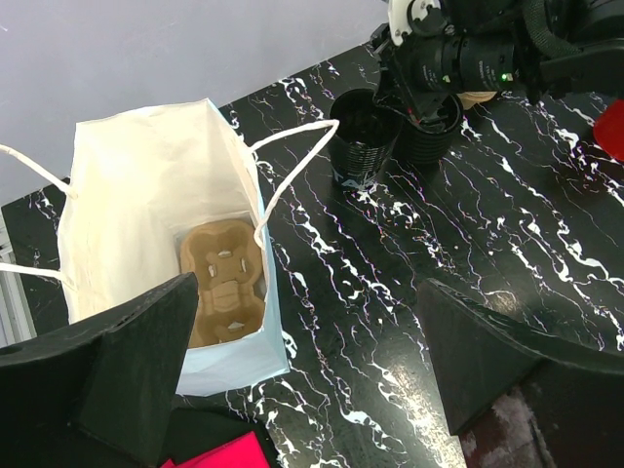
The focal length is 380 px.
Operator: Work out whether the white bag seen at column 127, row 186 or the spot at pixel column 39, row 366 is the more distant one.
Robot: That's the white bag seen at column 127, row 186.
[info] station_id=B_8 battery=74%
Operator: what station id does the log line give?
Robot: it's B_8
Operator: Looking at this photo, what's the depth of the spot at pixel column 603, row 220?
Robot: Somewhere near 0.556 m.
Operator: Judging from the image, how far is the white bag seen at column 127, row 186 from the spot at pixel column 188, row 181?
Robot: Roughly 0.068 m.
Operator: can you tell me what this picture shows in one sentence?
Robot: a robot gripper's dark jaws are over a black table with white veins, where an open white bag has a brown molded object inside and another robot arm is by some dark ribbed cups.
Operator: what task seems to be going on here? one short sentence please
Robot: it looks like robot arms are packing items into an open bag.
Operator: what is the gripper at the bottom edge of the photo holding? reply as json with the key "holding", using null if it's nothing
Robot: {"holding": null}
